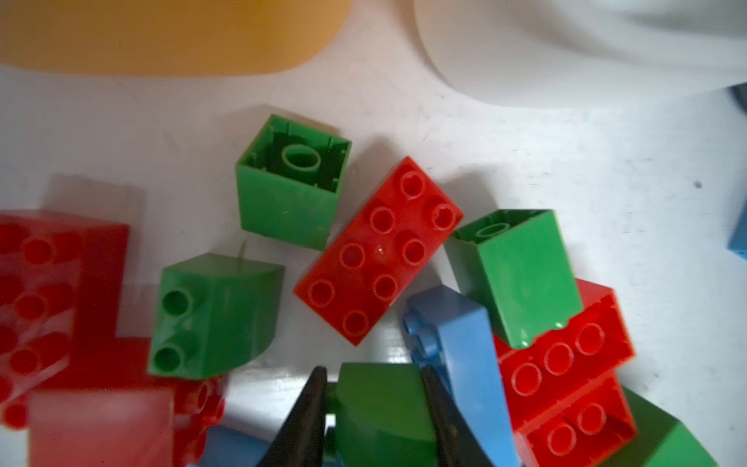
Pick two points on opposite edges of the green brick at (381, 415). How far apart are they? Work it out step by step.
Actual size ≈ 2.6 cm
Edges: (335, 415), (431, 415)
Size in pixels = 431 - 335 = 96 px
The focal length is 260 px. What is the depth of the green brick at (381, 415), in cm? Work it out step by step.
Depth = focal length · actual size / size in pixels = 260 · 2.6 / 96 = 7.0 cm
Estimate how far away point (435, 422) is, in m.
0.07
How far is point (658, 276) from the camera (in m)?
0.14
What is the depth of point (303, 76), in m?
0.11
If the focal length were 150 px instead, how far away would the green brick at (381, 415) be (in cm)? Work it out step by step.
Depth = focal length · actual size / size in pixels = 150 · 2.6 / 96 = 4.1 cm
